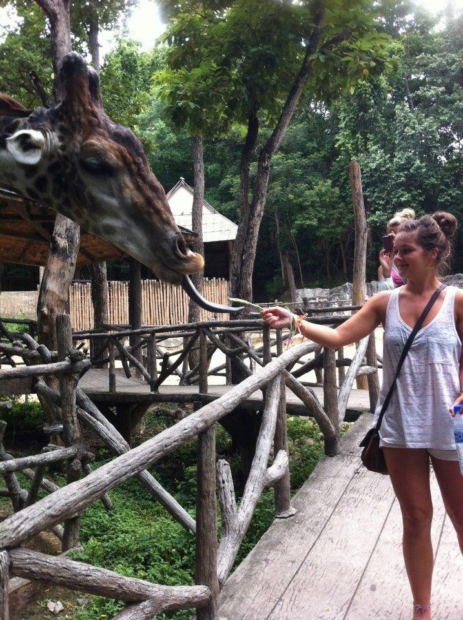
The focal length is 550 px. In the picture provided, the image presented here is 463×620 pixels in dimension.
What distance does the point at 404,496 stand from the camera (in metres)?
2.10

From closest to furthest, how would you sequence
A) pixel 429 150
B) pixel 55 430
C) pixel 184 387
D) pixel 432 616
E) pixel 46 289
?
pixel 432 616
pixel 55 430
pixel 46 289
pixel 184 387
pixel 429 150

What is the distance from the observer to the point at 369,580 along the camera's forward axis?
2604 mm

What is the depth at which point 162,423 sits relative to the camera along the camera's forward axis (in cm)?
939

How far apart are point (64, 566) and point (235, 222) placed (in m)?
25.7

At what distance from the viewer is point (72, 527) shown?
402 centimetres

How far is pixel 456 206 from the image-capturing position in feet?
74.9

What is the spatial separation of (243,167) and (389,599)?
756 centimetres

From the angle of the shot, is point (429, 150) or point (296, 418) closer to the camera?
point (296, 418)

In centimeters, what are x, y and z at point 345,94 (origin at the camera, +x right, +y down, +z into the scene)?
(211, -399, 1020)

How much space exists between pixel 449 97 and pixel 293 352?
2225 cm

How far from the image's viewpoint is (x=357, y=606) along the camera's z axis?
239cm

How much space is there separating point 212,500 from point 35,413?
7.59 m

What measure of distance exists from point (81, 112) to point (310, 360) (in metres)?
4.92

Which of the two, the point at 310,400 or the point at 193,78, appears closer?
the point at 310,400

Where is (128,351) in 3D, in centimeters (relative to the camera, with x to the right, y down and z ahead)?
(-151, 60, 805)

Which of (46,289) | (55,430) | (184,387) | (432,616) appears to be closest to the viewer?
(432,616)

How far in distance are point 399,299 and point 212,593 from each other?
4.70ft

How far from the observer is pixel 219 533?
5.08 metres

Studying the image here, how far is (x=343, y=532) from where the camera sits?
3102mm

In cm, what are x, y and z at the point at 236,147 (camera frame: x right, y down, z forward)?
(22, -783, 2648)

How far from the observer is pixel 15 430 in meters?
8.50

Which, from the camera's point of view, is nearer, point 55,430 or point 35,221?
point 55,430
